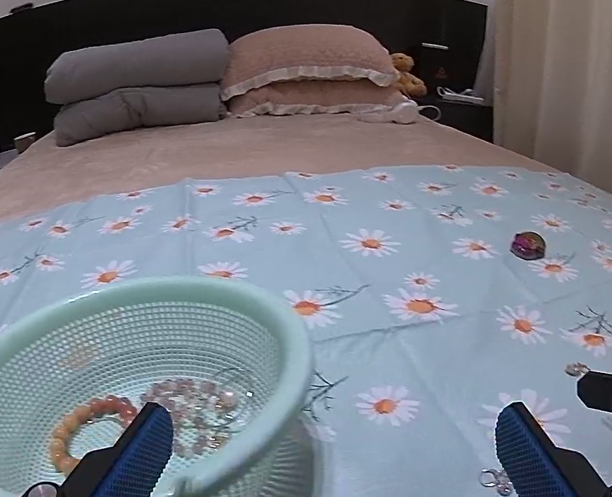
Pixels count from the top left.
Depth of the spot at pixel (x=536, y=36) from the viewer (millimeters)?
1405 millimeters.

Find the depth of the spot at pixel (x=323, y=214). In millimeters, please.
559 millimeters.

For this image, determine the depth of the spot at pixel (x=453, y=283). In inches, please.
16.1 inches.

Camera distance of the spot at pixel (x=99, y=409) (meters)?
0.250 meters.

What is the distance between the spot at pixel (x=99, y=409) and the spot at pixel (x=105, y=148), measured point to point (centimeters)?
101.9 centimeters.

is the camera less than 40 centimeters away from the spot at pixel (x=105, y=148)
No.

